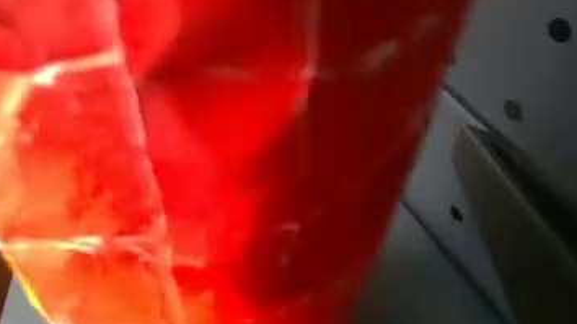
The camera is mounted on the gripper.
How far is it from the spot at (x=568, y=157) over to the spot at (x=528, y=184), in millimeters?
Estimated: 41 millimeters.
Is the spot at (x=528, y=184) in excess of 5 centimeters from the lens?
Yes.
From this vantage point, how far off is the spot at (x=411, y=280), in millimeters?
Its depth is about 197 millimeters.
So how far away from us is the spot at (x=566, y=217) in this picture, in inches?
Somewhere near 3.8 inches.
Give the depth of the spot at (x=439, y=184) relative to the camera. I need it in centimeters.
Estimated at 18.5 centimeters.
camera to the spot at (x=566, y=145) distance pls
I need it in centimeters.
Its depth is about 13.8 centimeters.
